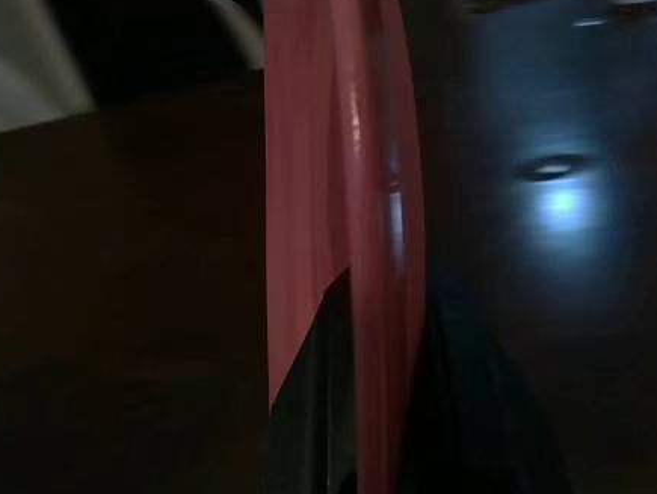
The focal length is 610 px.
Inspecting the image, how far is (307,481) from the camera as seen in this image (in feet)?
0.227

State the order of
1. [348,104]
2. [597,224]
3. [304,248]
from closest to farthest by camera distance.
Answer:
[348,104]
[304,248]
[597,224]

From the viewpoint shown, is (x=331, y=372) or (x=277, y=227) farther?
(x=277, y=227)

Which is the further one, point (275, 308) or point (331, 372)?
point (275, 308)

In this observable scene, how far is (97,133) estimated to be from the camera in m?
0.829

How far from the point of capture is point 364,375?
74 mm

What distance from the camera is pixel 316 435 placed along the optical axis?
0.237 ft

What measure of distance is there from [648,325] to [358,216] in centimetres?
28.2

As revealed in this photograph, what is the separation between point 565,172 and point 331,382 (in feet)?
1.279

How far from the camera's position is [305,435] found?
0.072 m

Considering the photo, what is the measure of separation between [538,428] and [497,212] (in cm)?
34.9

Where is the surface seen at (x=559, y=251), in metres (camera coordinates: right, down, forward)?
(0.135, 0.002, 0.365)

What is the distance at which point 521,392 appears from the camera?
0.080 meters

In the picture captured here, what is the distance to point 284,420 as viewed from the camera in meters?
0.076

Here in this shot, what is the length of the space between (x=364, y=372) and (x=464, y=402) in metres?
0.013

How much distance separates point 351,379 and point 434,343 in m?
0.016

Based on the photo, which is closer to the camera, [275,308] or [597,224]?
[275,308]

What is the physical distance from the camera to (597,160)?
425 mm

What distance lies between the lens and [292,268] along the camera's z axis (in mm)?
197

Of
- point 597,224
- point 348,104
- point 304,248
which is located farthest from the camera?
point 597,224

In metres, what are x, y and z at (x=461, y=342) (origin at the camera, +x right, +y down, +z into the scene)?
(0.018, 0.013, 0.085)

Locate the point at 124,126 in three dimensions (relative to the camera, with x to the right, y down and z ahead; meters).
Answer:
(-0.277, -0.165, 0.820)
